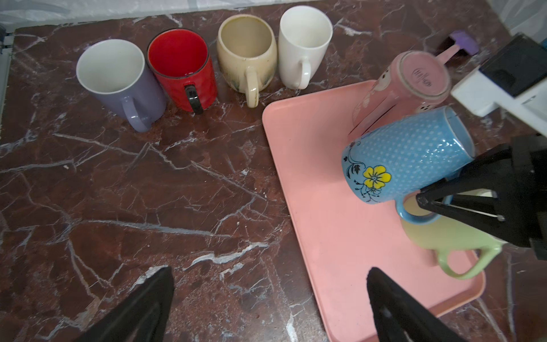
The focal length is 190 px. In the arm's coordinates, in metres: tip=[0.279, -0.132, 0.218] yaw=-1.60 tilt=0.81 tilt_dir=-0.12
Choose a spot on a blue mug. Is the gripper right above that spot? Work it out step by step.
Blue mug: at (408, 157)
Spot straight below the gripper: (257, 256)
Error right in the picture ≈ 0.139 m
Error up in the picture ≈ 0.090 m
Picture right, in the arm's axes = (cos(yaw), sin(yaw)) = (cos(-1.60), sin(-1.60)) = (-0.029, -1.000)
Picture up, in the arm's axes = (-sin(yaw), cos(yaw)) = (1.000, -0.029)
Move = error right × picture right + error up × picture up = 0.139 × (-0.029, -1.000) + 0.090 × (1.000, -0.029) = (0.086, -0.142) m
Goal = tip + move = (0.279, -0.132) + (0.086, -0.142) = (0.365, -0.274) m
Length of the move = √(0.086² + (-0.142)²) = 0.166 m
Lined up (within 0.02 m)? 0.166 ≥ 0.02, so no
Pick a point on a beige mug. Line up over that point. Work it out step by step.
Beige mug: at (247, 50)
Spot straight below the gripper: (257, 256)
Error right in the picture ≈ -0.027 m
Error up in the picture ≈ 0.323 m
Picture right, in the arm's axes = (cos(yaw), sin(yaw)) = (cos(-1.60), sin(-1.60)) = (-0.029, -1.000)
Picture up, in the arm's axes = (-sin(yaw), cos(yaw)) = (1.000, -0.029)
Move = error right × picture right + error up × picture up = -0.027 × (-0.029, -1.000) + 0.323 × (1.000, -0.029) = (0.324, 0.018) m
Goal = tip + move = (0.279, -0.132) + (0.324, 0.018) = (0.603, -0.114) m
Length of the move = √(0.324² + 0.018²) = 0.324 m
Lined up before the move (within 0.02 m)? 0.324 ≥ 0.02, so no
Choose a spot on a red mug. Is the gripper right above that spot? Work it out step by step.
Red mug: at (183, 67)
Spot straight below the gripper: (257, 256)
Error right in the picture ≈ -0.139 m
Error up in the picture ≈ 0.290 m
Picture right, in the arm's axes = (cos(yaw), sin(yaw)) = (cos(-1.60), sin(-1.60)) = (-0.029, -1.000)
Picture up, in the arm's axes = (-sin(yaw), cos(yaw)) = (1.000, -0.029)
Move = error right × picture right + error up × picture up = -0.139 × (-0.029, -1.000) + 0.290 × (1.000, -0.029) = (0.294, 0.131) m
Goal = tip + move = (0.279, -0.132) + (0.294, 0.131) = (0.573, -0.001) m
Length of the move = √(0.294² + 0.131²) = 0.322 m
Lined up (within 0.02 m)? 0.322 ≥ 0.02, so no
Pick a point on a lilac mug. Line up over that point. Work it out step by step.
Lilac mug: at (118, 80)
Spot straight below the gripper: (257, 256)
Error right in the picture ≈ -0.226 m
Error up in the picture ≈ 0.244 m
Picture right, in the arm's axes = (cos(yaw), sin(yaw)) = (cos(-1.60), sin(-1.60)) = (-0.029, -1.000)
Picture up, in the arm's axes = (-sin(yaw), cos(yaw)) = (1.000, -0.029)
Move = error right × picture right + error up × picture up = -0.226 × (-0.029, -1.000) + 0.244 × (1.000, -0.029) = (0.251, 0.219) m
Goal = tip + move = (0.279, -0.132) + (0.251, 0.219) = (0.530, 0.087) m
Length of the move = √(0.251² + 0.219²) = 0.333 m
Lined up before the move (within 0.02 m)? 0.333 ≥ 0.02, so no
